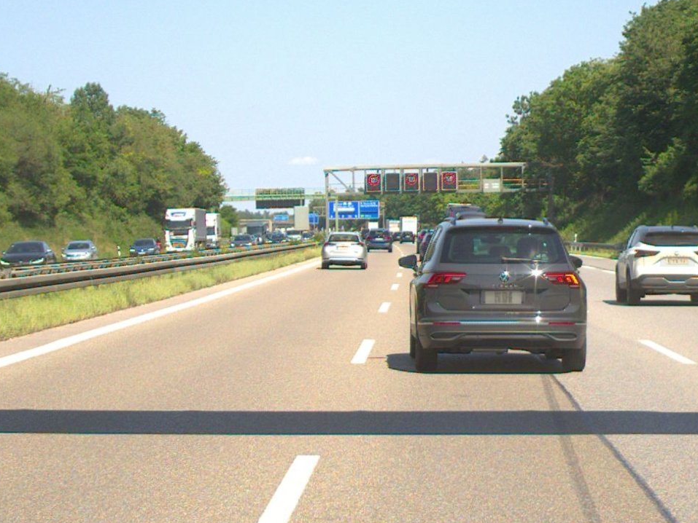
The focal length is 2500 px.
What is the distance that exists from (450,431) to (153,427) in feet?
7.37

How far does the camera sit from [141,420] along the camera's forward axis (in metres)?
19.7

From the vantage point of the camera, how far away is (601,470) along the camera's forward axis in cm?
1574

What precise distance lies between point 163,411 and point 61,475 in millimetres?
5472

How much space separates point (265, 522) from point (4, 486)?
7.44 feet

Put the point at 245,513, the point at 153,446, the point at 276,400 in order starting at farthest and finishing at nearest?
1. the point at 276,400
2. the point at 153,446
3. the point at 245,513

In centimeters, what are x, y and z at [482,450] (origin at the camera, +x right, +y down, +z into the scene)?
(92, 129, 1717)

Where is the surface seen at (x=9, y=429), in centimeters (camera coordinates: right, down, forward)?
(-254, 125, 1876)

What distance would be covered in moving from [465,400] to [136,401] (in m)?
2.88

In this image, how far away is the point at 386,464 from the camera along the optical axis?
16195 mm

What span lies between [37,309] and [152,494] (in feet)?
69.9

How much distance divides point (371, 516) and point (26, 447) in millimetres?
4453

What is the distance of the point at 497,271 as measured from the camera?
24.2 meters

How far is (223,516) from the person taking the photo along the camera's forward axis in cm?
1331

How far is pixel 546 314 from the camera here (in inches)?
955

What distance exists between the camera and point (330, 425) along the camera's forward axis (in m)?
19.2

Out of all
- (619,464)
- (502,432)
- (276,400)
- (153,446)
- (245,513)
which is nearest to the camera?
(245,513)

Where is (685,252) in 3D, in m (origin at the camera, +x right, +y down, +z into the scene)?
(6.52, -0.17, 48.35)

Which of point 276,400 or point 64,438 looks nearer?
point 64,438

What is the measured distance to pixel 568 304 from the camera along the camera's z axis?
79.5 feet

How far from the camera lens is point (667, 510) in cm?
1348

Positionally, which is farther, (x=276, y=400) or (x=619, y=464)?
(x=276, y=400)
